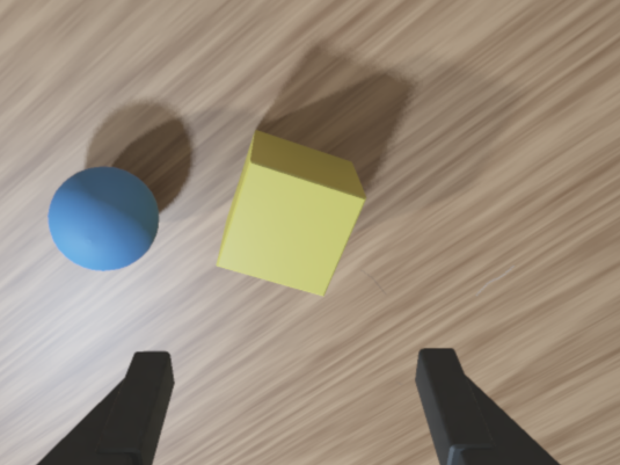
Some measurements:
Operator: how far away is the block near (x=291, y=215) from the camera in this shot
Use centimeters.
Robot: Roughly 17.8 cm
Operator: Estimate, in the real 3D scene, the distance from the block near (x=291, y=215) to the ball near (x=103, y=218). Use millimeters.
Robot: Roughly 65 mm
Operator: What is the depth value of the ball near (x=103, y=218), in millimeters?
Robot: Roughly 179 mm
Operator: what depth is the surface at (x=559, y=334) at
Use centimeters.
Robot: Roughly 25.8 cm
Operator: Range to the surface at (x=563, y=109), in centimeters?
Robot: Roughly 21.0 cm
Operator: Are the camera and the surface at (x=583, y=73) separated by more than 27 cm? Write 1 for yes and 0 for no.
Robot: 0
